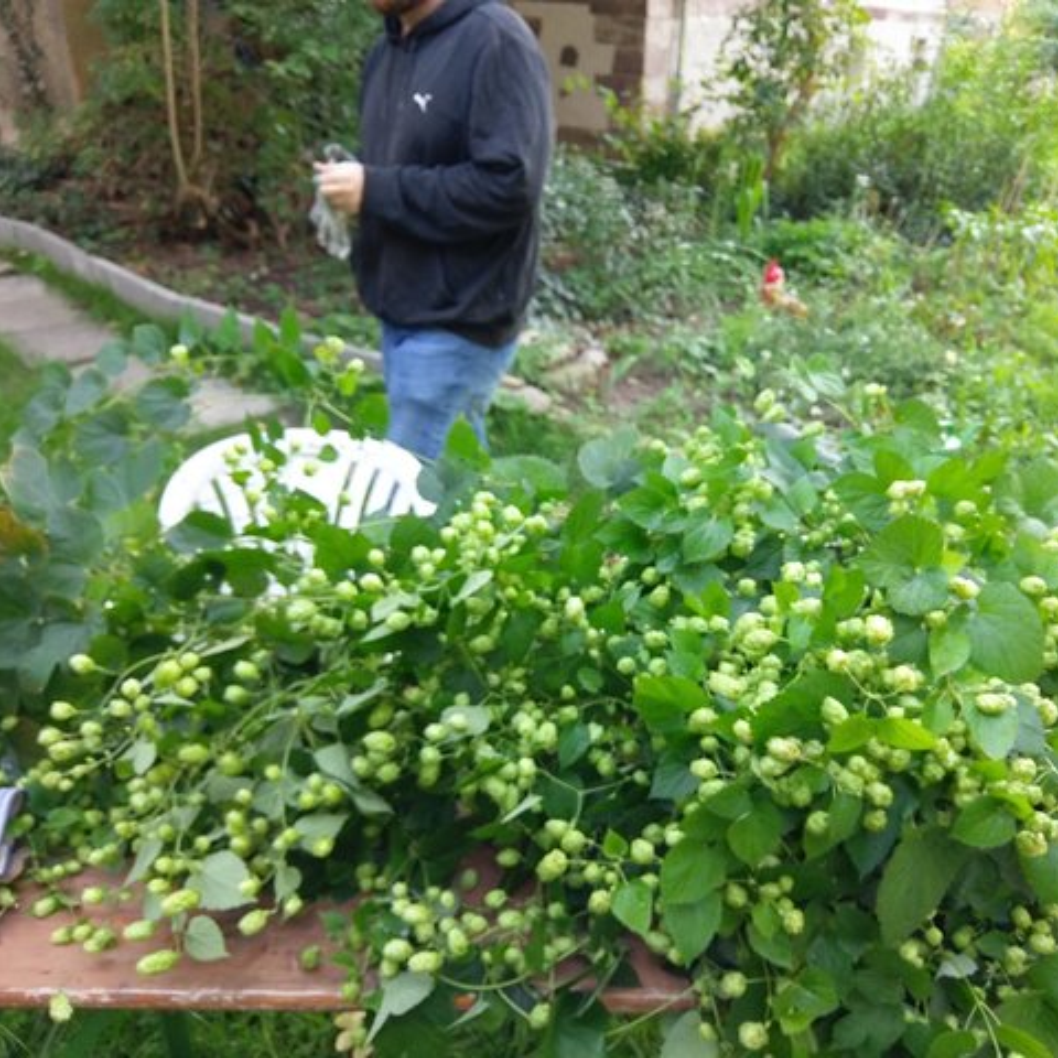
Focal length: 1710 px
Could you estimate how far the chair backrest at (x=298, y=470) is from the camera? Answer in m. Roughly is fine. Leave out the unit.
2.7
